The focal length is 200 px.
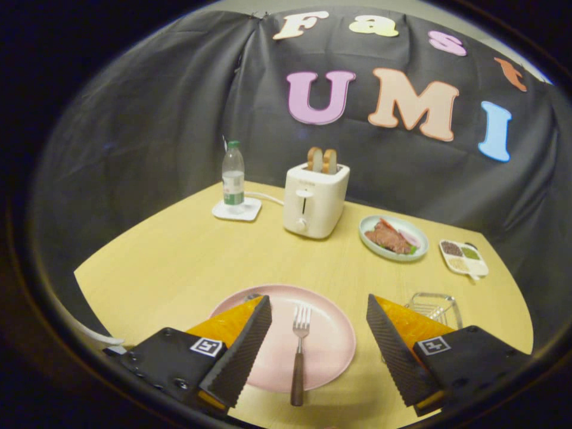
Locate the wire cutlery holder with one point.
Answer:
[433, 305]

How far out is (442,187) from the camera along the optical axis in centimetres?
57.6

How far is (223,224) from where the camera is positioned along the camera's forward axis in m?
0.532

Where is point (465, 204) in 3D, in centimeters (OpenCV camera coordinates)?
(71.4, -6.1, 53.9)

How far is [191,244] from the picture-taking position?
444mm

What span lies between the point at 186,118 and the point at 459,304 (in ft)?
4.239

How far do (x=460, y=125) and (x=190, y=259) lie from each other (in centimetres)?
99.1

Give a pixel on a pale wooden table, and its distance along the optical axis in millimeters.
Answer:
[189,262], 388 millimeters

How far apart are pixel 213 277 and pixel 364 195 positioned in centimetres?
66.2

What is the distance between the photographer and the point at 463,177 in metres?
0.511

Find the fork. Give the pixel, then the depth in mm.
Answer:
(298,357), 199 mm

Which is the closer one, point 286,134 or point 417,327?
point 417,327

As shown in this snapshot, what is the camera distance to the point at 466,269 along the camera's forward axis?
0.322 metres

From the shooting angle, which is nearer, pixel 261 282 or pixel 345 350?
pixel 345 350

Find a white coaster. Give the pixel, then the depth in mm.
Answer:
[236,210], 579 mm

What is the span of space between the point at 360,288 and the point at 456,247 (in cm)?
37.5

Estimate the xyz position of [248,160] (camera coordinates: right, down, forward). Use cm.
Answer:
(-20.0, -31.0, 94.7)

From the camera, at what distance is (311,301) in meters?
0.291

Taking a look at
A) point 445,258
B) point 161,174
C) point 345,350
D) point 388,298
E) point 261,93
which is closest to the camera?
point 345,350

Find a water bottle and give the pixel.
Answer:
(233, 177)

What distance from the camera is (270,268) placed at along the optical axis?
38.1 cm

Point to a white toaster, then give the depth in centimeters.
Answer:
[315, 200], 43.3 centimeters

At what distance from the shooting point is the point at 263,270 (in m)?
0.377
